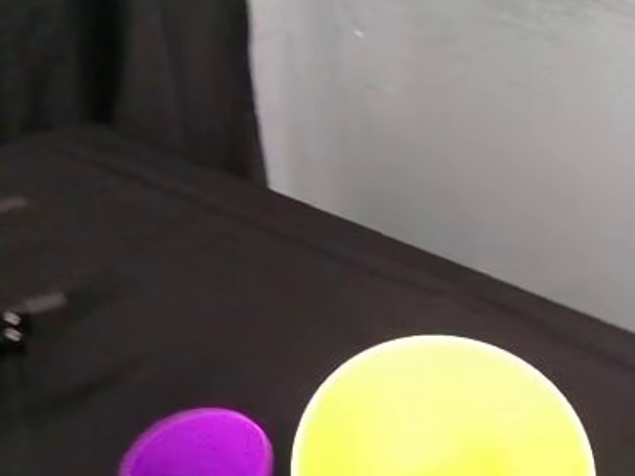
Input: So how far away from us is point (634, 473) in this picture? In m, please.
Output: 0.35 meters
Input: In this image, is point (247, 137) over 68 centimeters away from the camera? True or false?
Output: True
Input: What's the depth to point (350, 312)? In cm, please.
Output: 51 centimeters
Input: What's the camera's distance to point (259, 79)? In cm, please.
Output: 107 centimeters
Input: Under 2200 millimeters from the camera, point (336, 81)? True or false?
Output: True
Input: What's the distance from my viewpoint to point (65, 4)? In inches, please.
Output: 33 inches
